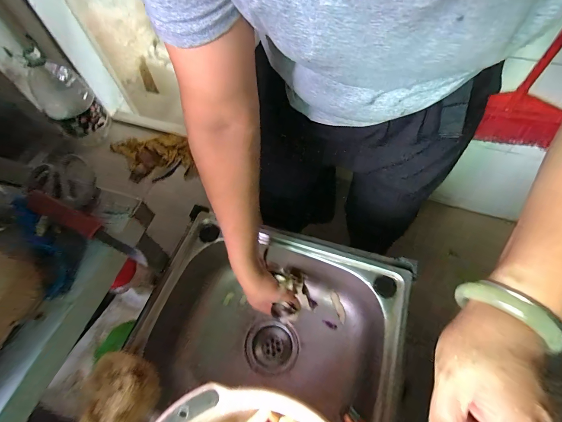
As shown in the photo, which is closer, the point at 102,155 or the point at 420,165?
the point at 420,165

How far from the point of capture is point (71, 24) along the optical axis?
1.361 meters

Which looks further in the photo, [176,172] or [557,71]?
[176,172]

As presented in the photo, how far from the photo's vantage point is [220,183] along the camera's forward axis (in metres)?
0.371

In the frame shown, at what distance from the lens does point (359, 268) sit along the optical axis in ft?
1.711

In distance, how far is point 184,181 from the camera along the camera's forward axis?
142.0cm

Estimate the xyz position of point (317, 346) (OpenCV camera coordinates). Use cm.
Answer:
(7.6, 28.0, 58.8)

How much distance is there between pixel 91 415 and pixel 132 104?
186.5 centimetres

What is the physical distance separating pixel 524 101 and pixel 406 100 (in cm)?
69.7

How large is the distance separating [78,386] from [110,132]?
1462 millimetres

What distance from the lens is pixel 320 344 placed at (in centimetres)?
58.9

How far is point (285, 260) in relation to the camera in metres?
0.647

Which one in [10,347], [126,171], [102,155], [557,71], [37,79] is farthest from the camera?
[126,171]

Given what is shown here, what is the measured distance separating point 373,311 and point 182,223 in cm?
106.0

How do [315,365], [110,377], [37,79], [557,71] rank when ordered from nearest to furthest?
[110,377] < [315,365] < [557,71] < [37,79]

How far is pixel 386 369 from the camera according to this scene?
0.439m

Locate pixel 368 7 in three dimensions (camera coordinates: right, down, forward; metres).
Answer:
(0.052, -0.122, 0.171)

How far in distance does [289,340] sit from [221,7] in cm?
58.1

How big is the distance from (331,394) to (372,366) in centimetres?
9.4

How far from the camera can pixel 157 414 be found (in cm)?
43.5

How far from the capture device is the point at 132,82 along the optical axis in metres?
1.861

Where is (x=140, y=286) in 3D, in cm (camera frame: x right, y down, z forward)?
(-30.1, 16.1, 61.1)

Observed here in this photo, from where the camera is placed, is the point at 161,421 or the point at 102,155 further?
the point at 102,155
